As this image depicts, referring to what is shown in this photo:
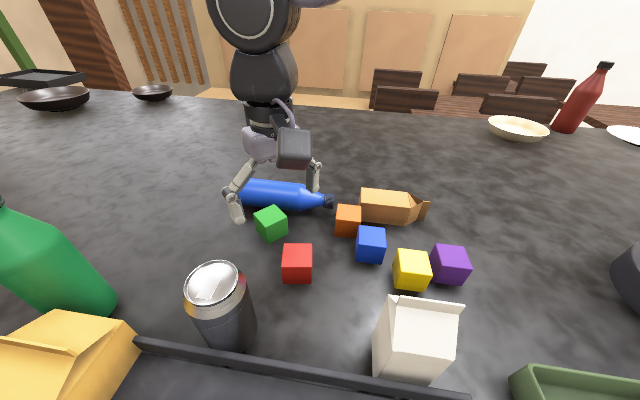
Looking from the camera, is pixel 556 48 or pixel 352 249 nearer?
pixel 352 249

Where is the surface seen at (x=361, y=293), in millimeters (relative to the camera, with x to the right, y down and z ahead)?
(61, 138, 359)

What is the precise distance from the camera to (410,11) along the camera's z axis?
1.92 meters

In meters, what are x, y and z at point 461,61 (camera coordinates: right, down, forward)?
(1.193, -1.168, 2.054)

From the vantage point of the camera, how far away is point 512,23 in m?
1.86

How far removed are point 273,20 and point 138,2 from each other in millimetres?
4138

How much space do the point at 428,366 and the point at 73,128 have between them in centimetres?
110.1

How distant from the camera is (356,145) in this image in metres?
0.74

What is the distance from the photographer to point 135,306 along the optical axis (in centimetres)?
33.4

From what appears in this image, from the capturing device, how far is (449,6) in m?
1.87

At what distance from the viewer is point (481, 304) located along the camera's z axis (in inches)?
13.84

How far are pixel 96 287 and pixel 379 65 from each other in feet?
7.89

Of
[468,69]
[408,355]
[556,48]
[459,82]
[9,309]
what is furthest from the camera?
[556,48]

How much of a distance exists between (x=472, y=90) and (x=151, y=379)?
2361 millimetres

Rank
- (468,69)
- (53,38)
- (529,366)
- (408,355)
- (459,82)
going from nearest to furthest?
(408,355)
(529,366)
(459,82)
(468,69)
(53,38)

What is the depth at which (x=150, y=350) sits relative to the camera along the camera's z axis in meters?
0.27

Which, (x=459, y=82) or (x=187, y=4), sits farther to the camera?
(x=187, y=4)

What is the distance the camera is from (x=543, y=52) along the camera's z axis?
8.990 feet

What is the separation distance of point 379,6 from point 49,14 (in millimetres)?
2076

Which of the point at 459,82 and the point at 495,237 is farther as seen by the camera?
the point at 459,82

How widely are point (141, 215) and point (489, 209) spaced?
2.330 ft

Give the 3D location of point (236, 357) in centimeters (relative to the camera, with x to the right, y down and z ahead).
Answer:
(-8.6, 16.3, 25.2)

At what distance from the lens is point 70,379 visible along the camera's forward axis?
0.678 ft
